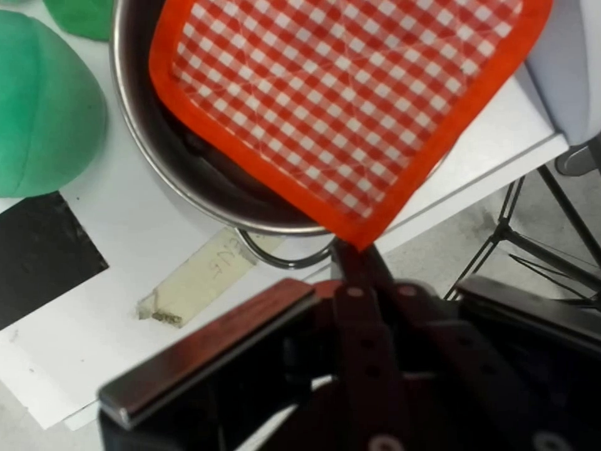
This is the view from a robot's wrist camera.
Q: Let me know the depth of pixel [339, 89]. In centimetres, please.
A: 15.2 cm
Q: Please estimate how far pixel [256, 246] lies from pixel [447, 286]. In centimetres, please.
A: 113.9 cm
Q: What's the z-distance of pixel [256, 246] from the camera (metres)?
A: 0.186 m
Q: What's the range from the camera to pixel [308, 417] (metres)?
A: 0.086 m
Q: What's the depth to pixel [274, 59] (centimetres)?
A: 15.0 cm
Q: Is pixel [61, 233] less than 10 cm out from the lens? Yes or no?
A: No
